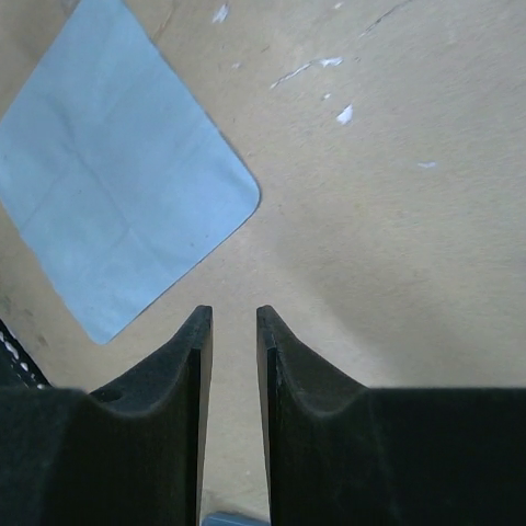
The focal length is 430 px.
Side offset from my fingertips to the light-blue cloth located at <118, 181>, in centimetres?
6.0 centimetres to the left.
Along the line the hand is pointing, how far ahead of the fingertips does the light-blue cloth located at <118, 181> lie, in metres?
About 0.093 metres.
